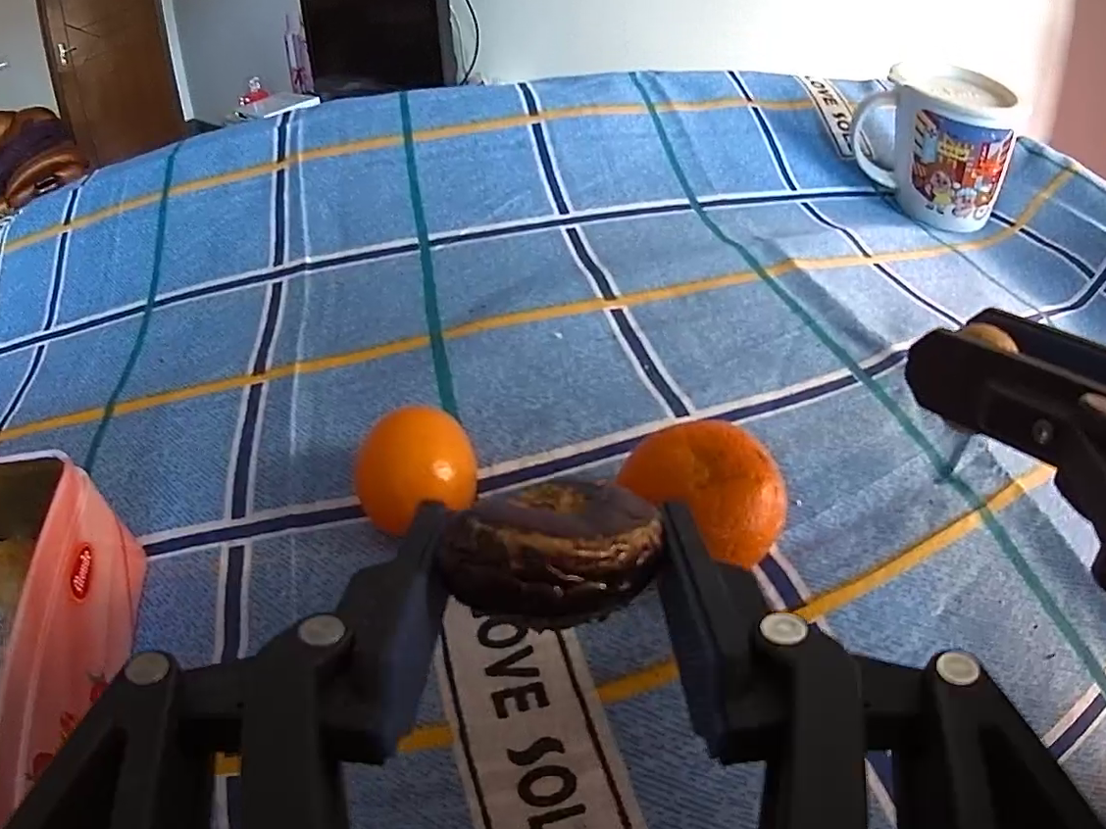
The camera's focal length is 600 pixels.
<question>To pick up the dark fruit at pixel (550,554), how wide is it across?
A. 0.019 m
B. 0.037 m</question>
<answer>B</answer>
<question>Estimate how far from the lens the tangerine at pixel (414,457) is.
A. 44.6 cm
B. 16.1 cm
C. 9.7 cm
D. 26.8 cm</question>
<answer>B</answer>
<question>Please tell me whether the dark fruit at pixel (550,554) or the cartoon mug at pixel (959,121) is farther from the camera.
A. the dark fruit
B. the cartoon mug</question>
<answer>B</answer>
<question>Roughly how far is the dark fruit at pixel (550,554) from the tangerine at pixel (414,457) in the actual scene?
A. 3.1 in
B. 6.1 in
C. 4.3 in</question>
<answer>A</answer>
